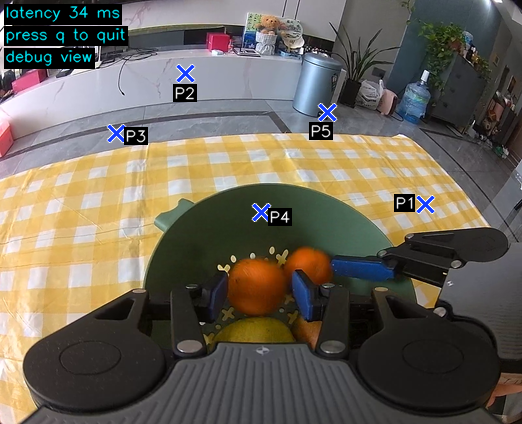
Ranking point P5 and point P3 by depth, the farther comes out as point P5.
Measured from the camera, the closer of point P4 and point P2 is point P4.
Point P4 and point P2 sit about 1396 mm from each other.
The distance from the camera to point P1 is 379 mm.
